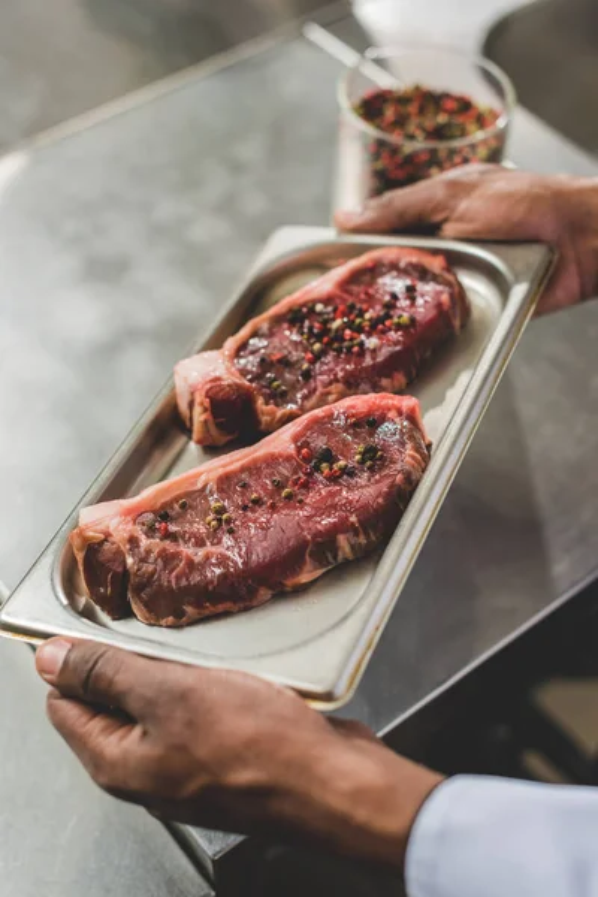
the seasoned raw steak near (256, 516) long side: 6.6 in
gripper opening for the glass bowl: 3.4 in
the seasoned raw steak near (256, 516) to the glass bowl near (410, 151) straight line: 11.6 in
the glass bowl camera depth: 33.9 in
